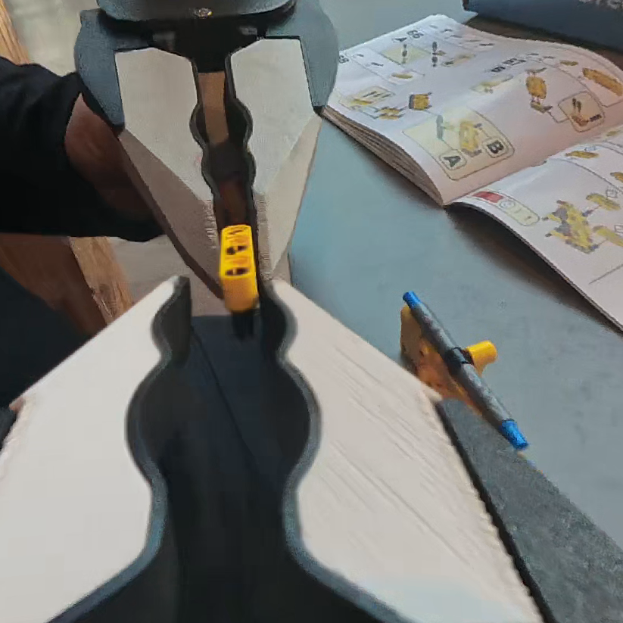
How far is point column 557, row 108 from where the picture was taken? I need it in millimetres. 344 millimetres
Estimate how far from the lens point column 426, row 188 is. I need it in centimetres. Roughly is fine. 33 centimetres
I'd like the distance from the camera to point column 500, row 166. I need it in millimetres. 328 millimetres
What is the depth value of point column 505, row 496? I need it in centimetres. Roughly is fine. 8 centimetres
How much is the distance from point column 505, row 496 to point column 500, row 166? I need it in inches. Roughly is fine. 11 inches
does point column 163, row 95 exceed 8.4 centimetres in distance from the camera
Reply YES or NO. YES
